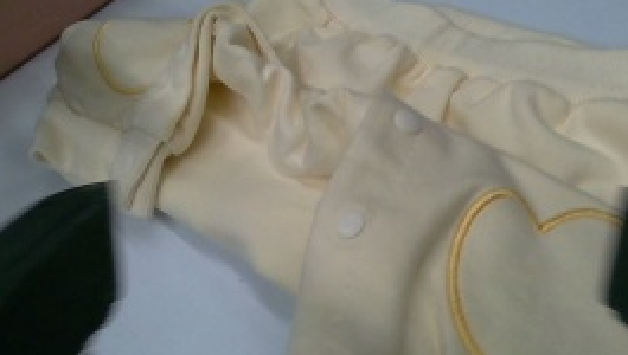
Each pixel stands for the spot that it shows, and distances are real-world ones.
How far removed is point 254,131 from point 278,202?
0.044 meters

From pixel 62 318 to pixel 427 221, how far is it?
9.6 centimetres

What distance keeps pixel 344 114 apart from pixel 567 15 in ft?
0.433

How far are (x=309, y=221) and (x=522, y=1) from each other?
0.566 ft

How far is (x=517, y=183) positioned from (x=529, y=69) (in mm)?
71

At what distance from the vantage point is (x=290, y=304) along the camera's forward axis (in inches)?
7.76

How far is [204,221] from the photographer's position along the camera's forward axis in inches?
8.41

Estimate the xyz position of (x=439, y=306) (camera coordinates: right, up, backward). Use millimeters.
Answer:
(32, -33, -134)

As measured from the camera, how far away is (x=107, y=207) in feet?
0.256

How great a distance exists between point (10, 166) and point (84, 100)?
71 mm

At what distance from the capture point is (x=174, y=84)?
0.753ft

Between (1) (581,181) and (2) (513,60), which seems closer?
(1) (581,181)

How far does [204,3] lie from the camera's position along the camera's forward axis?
347 mm

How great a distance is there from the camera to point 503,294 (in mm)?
134

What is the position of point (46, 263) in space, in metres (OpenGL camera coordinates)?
(-0.034, -0.011, -0.065)

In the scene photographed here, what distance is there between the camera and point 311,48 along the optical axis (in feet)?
0.791

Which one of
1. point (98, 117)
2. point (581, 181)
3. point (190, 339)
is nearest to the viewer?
point (581, 181)

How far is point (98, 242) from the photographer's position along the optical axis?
7.5cm

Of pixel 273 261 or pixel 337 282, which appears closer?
pixel 337 282

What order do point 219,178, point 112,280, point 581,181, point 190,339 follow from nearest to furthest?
1. point 112,280
2. point 581,181
3. point 190,339
4. point 219,178

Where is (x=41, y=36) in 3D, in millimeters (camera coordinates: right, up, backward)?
(-191, 99, -355)

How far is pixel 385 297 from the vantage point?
133 millimetres

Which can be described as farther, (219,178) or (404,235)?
(219,178)
